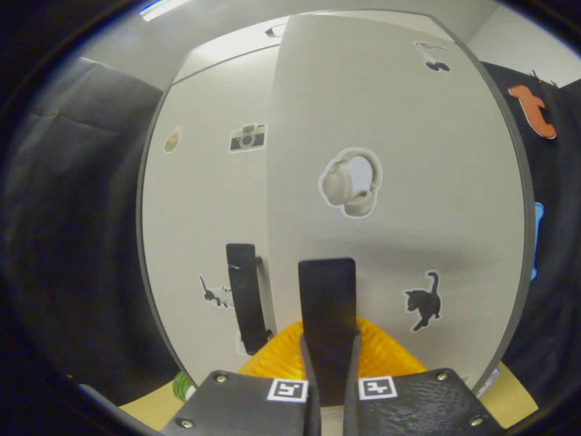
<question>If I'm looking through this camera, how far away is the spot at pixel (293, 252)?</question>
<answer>6.5 inches.</answer>
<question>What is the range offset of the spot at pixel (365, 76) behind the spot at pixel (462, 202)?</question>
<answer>1.0 inches.</answer>
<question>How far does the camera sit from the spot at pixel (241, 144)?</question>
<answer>8.7 inches.</answer>
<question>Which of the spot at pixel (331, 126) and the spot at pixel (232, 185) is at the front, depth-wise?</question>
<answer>The spot at pixel (331, 126).</answer>
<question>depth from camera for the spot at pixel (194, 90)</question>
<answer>10.4 inches.</answer>
